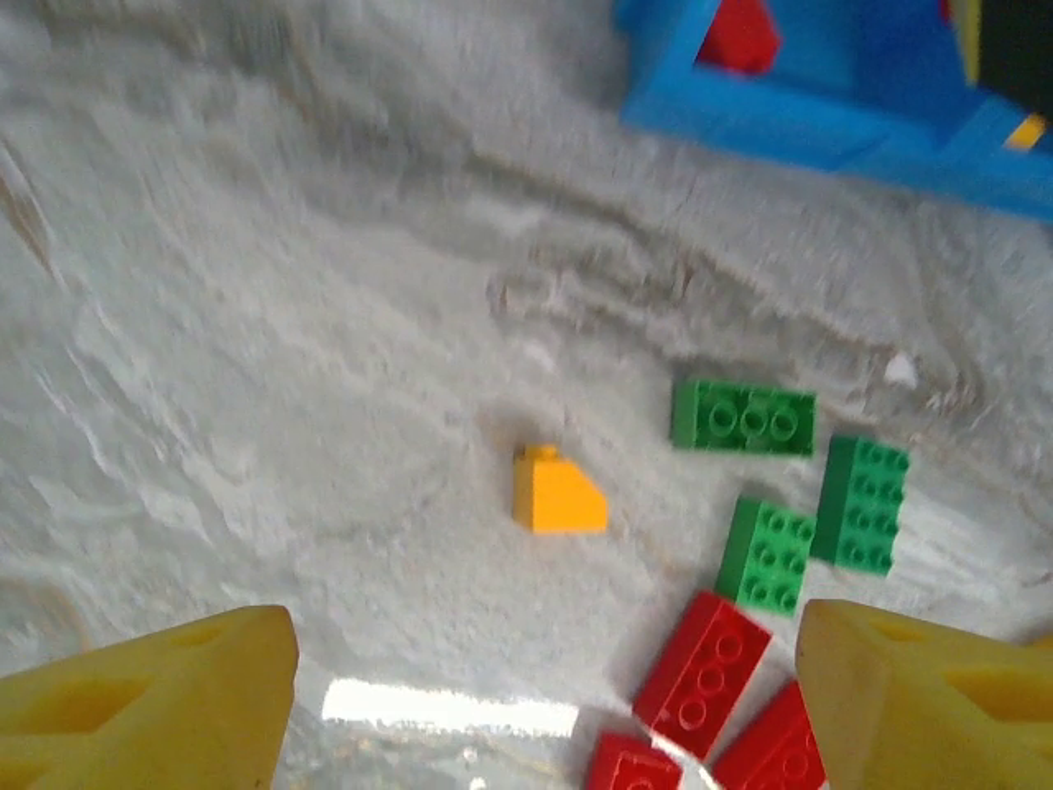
How long would the red lego at pixel 688,695 be if I held it up to a ruler?
[1] 10.6 cm [2] 6.4 cm

[2] 6.4 cm

